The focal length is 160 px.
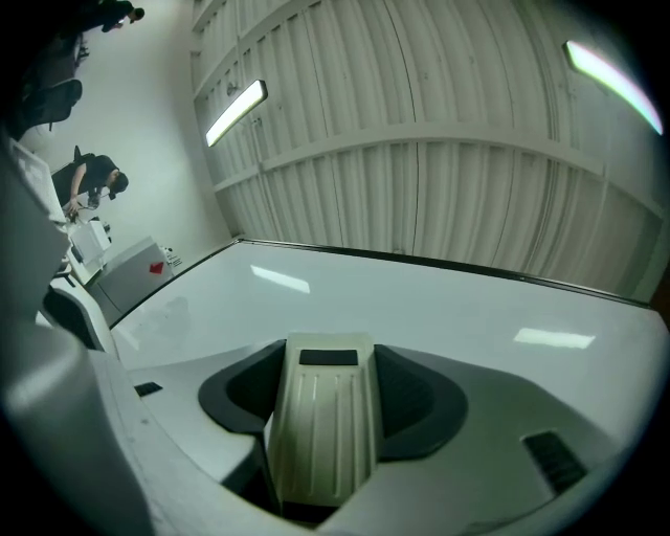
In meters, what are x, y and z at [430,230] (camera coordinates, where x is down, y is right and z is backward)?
(-0.304, 0.836, -1.193)

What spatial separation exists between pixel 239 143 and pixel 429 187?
2.336 m

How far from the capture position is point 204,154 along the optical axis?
1.783 meters

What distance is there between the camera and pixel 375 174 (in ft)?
3.881

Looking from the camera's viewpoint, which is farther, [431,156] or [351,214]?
[351,214]

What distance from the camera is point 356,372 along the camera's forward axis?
75mm

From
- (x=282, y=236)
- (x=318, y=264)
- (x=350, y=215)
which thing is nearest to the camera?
(x=318, y=264)

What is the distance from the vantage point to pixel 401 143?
37.35 inches

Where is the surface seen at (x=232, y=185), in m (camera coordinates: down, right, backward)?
(-1.296, -1.585, -2.122)

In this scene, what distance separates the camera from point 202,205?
6.552ft

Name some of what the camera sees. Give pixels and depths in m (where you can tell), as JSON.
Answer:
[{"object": "board", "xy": [450, 304], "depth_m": 0.123}, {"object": "ribbed eraser", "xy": [322, 424]}]

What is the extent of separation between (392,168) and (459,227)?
719mm

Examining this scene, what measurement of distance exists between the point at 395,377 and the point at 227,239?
3.121 metres

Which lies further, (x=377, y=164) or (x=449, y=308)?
(x=377, y=164)

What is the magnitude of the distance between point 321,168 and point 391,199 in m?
0.719

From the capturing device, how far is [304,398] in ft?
0.223

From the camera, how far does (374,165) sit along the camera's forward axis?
1.148m

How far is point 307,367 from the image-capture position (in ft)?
0.266
